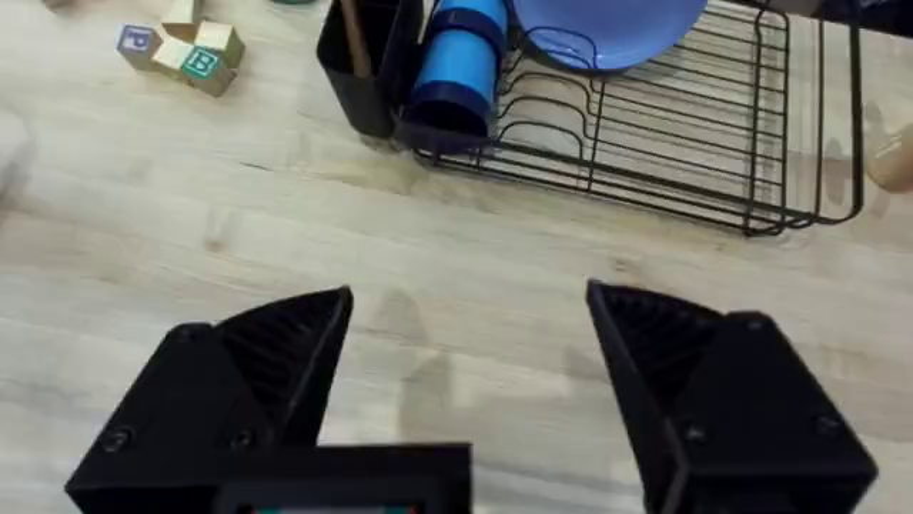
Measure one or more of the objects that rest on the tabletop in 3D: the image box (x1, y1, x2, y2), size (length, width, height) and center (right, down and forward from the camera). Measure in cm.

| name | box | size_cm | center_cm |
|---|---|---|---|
| wooden letter block | [183, 47, 237, 97] | [3.4, 3.3, 3.1] | [-24.2, -17.7, 51.0] |
| wooden letter block | [153, 37, 194, 84] | [3.2, 3.0, 3.0] | [-27.2, -19.0, 51.3] |
| wooden letter block | [118, 24, 163, 71] | [3.6, 3.2, 3.1] | [-30.4, -20.2, 51.5] |
| wooden letter block | [194, 21, 245, 69] | [3.8, 3.1, 3.1] | [-23.5, -21.0, 52.0] |

